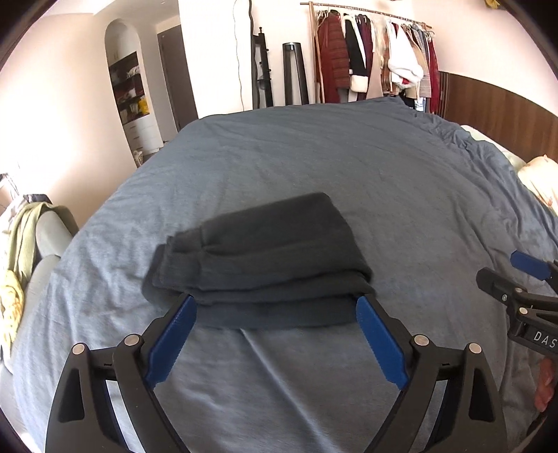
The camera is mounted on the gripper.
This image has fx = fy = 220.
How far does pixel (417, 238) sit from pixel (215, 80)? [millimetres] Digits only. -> 1818
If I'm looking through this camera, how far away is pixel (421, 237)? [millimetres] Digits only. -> 304
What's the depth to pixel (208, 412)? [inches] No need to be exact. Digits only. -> 6
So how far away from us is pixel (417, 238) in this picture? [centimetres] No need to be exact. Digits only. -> 30
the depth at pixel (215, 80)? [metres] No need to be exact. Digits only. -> 1.42
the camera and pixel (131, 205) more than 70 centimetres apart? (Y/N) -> N
